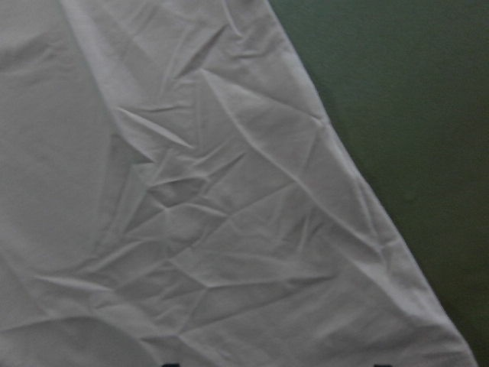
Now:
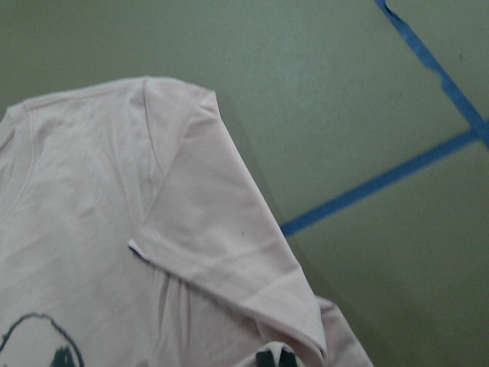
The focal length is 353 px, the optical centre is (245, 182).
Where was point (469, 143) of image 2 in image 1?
out of view
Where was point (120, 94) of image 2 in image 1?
out of view
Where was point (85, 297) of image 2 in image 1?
out of view
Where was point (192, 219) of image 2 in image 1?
out of view
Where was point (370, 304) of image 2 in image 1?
out of view
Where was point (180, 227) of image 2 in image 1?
out of view
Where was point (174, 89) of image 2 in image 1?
out of view
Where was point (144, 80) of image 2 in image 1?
out of view
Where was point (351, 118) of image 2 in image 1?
out of view
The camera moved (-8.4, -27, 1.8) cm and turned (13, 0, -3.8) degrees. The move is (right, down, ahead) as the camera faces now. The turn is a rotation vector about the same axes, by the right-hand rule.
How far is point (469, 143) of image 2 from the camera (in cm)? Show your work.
In image 1: out of view, so can't triangulate
Estimated depth ≈ 25.7 cm
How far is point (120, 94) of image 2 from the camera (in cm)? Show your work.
In image 1: out of view, so can't triangulate
Estimated depth ≈ 33.6 cm
